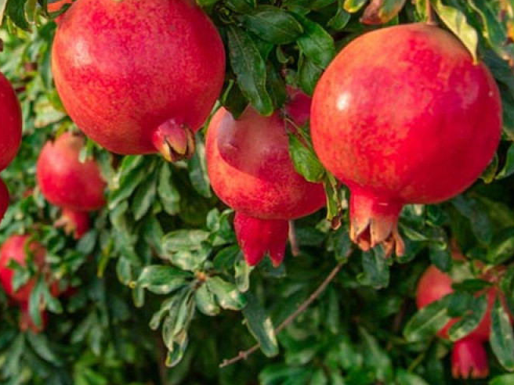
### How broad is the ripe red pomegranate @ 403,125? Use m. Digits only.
0.095

